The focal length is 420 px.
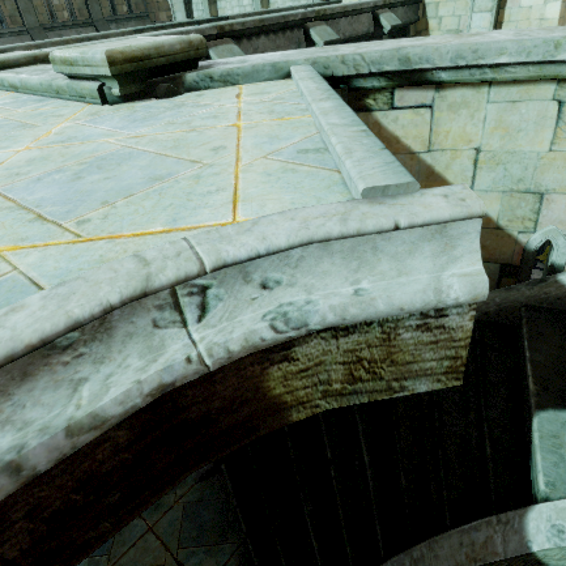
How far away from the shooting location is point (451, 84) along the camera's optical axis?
11.5 feet

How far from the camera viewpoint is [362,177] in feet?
4.21

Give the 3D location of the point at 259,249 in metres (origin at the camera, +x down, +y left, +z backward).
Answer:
(-0.09, 0.06, -1.07)

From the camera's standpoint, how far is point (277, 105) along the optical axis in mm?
2623

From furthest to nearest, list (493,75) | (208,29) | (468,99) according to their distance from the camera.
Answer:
(208,29) > (468,99) > (493,75)

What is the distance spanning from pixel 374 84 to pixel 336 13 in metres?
8.79

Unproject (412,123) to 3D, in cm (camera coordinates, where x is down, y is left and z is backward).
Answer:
(-146, -117, -372)

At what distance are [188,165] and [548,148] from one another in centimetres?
329

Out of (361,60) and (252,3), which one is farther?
(252,3)

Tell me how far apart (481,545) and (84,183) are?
10.0 feet

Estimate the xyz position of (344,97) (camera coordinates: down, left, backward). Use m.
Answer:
(-1.56, -0.51, -3.40)

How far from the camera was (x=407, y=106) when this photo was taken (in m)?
3.63

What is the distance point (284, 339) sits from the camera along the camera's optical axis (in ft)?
3.69

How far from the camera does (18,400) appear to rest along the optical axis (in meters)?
0.89

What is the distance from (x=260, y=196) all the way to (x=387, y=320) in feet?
2.00

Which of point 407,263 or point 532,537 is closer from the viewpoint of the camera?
point 407,263

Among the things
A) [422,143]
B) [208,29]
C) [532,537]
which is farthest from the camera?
[208,29]

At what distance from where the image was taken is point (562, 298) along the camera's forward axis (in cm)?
382

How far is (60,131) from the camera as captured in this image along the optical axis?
8.52ft

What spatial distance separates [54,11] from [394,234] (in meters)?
24.5

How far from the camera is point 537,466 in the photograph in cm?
278

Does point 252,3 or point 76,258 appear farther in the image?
point 252,3

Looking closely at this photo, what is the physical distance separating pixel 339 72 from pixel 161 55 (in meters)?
1.44
